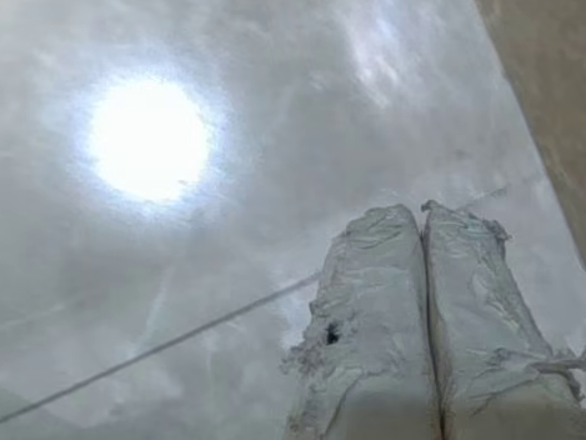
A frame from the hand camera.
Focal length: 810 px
> the depth at the spot at pixel x=9, y=286?
(1) 148.8 cm (2) 326.0 cm (3) 67.9 cm
3
> Using depth, how far is the spot at pixel x=218, y=228 from the spot at pixel x=564, y=125?
(1) 30.0 cm (2) 13.7 cm
1
> Give me the depth of the spot at pixel x=580, y=150.
(1) 63.5 cm (2) 116.9 cm
1
> In this picture, how far from the camera is the spot at pixel x=218, y=228?
(1) 213.0 cm (2) 121.6 cm (3) 69.4 cm
3
> Please give distance of the spot at pixel x=9, y=286 from the spot at pixel x=114, y=345.
(1) 9.8 cm (2) 32.4 cm (3) 21.7 cm (4) 14.6 cm
1
